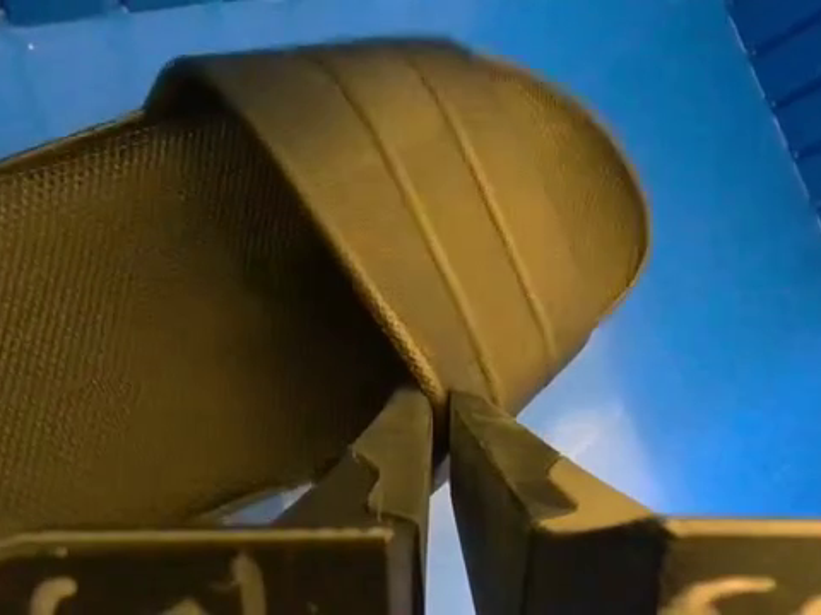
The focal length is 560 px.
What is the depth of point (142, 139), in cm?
13.0
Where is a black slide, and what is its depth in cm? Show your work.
Pixel: (142, 313)
Opposite edges: (135, 113), (268, 490)
Size in pixels = sqrt((268 - 135)^2 + (490 - 113)^2) = 400 px
True size: about 9.4 cm
Distance from the camera = focal length * true size / size in pixels = 560 * 9.4 / 400 = 13.2 cm
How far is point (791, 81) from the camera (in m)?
0.266
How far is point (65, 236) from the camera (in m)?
0.121
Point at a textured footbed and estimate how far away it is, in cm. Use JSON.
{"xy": [115, 359], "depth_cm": 12.1}
